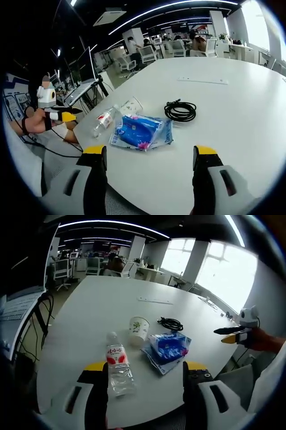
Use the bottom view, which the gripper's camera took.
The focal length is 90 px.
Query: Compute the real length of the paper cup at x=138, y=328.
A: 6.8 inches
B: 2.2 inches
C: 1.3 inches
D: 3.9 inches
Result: D
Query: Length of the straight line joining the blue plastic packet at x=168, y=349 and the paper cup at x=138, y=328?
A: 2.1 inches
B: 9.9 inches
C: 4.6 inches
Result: C
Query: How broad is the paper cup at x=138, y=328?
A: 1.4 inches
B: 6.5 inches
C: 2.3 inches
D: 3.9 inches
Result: C
